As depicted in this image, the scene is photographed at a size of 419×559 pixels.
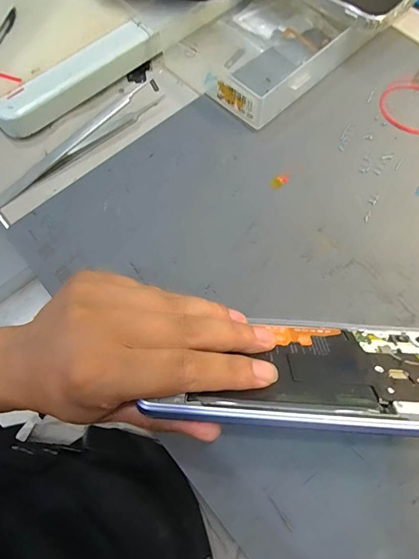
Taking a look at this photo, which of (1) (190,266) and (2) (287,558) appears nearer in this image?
(2) (287,558)

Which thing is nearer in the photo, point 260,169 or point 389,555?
point 389,555

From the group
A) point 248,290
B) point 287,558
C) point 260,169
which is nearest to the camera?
point 287,558

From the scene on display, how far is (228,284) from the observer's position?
0.232 metres

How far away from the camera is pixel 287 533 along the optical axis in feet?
0.604

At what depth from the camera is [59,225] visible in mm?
249

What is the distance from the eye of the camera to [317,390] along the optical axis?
0.168 metres

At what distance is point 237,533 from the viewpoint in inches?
7.28

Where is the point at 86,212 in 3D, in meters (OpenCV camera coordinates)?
(-0.084, -0.046, 0.248)

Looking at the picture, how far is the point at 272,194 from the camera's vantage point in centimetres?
25.3

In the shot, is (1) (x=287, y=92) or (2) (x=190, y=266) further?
(1) (x=287, y=92)

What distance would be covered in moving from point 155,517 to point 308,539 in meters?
0.247

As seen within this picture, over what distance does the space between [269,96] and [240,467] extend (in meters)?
0.233

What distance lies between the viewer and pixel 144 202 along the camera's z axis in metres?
0.250

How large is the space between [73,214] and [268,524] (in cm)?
21.9

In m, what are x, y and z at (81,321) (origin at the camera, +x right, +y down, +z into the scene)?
(-0.056, 0.018, 0.158)

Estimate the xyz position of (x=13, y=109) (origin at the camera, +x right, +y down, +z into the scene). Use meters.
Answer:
(-0.140, -0.121, 0.258)

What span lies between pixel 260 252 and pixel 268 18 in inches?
8.55

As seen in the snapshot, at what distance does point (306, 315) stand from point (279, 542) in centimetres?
11.9

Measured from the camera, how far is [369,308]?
0.740ft

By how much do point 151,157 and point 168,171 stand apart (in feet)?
0.057

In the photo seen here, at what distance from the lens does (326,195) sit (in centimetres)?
25.3

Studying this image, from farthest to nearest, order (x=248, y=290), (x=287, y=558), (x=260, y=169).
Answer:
(x=260, y=169) → (x=248, y=290) → (x=287, y=558)
